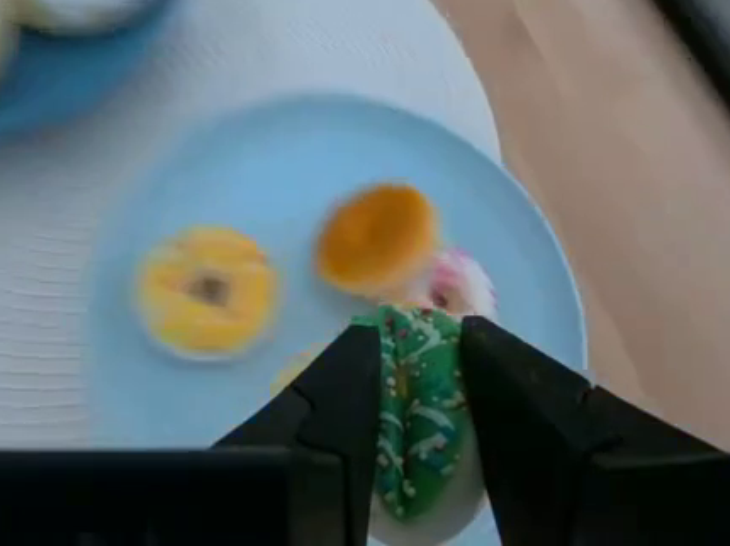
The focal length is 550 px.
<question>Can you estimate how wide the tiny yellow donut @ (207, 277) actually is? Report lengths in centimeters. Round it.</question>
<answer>5 centimeters</answer>
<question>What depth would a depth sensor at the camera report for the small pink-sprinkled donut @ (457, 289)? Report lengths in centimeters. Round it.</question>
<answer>21 centimeters</answer>
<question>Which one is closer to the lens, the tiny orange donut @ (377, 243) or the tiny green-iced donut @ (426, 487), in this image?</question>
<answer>the tiny green-iced donut</answer>
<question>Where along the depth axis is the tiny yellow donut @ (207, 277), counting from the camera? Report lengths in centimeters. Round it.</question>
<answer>20 centimeters</answer>
